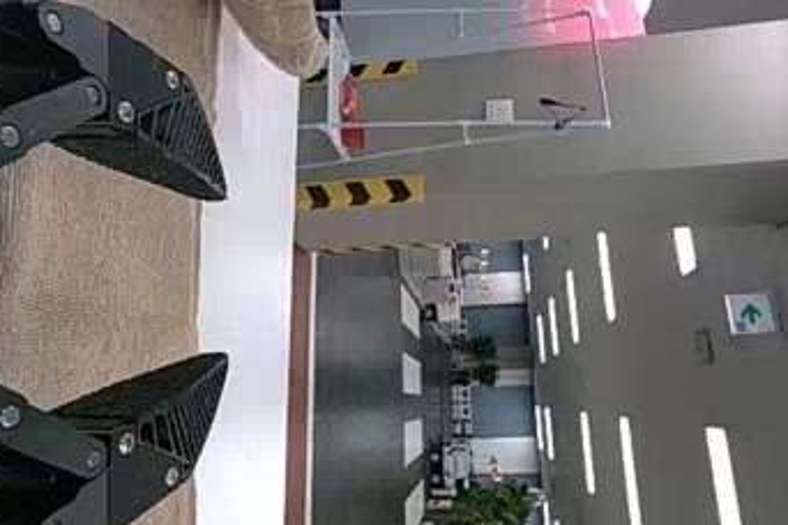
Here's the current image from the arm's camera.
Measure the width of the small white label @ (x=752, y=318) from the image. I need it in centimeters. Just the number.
23.0
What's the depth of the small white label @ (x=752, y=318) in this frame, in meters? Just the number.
2.762
